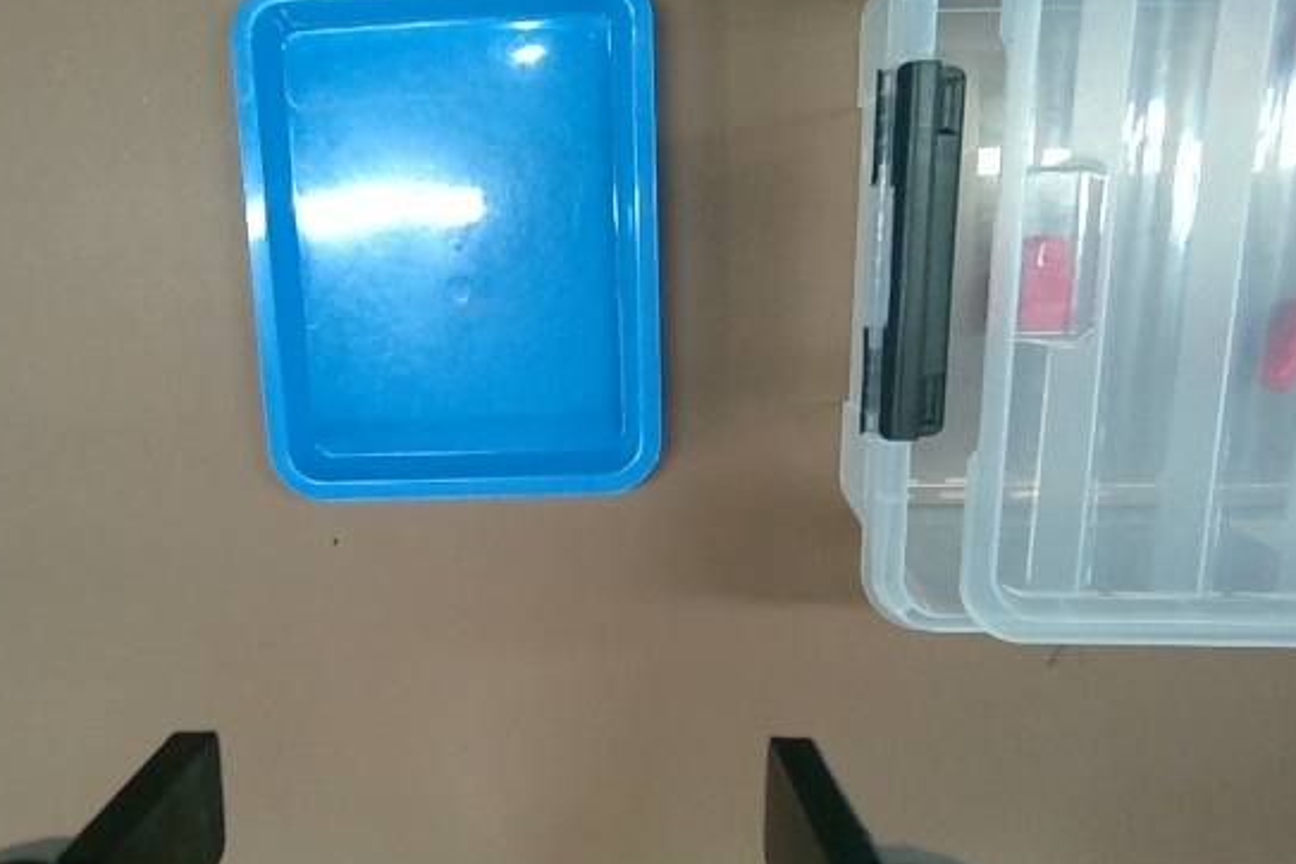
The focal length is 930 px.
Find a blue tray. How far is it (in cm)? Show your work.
Location: (452, 122)
Edges: (252, 246), (655, 223)
Size in the image = √((655 − 252)² + (246 − 223)²) = 404 px
True size ≈ 26.1 cm
Depth = focal length × true size ÷ size in the image = 930 × 26.1 ÷ 404 = 60.1 cm
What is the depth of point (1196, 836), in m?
0.674
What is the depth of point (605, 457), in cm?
62.7
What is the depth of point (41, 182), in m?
0.624
